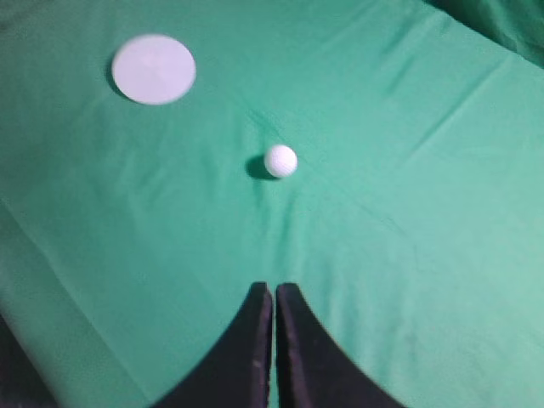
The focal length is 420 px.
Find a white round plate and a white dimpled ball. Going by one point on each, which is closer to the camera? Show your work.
White round plate: at (154, 68), depth ≈ 63.1 cm
White dimpled ball: at (280, 159), depth ≈ 51.6 cm
Compare the depths: 51.6 < 63.1
Closer: white dimpled ball
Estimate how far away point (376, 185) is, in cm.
53.8
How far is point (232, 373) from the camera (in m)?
0.072
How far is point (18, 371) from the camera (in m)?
0.443
